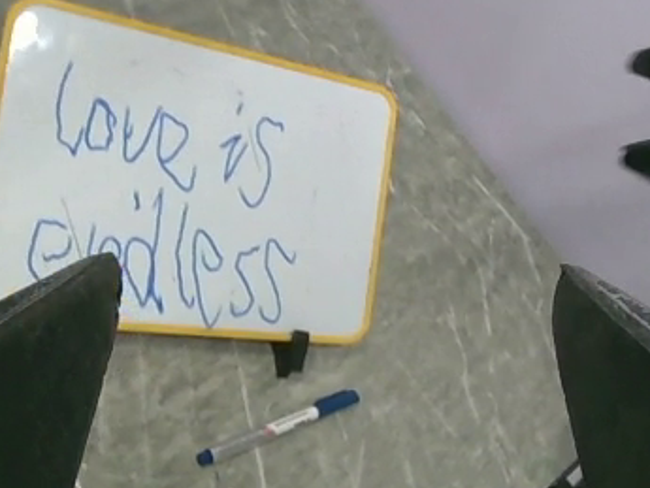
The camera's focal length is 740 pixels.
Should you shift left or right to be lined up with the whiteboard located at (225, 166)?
left

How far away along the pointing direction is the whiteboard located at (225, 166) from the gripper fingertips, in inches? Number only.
10.8

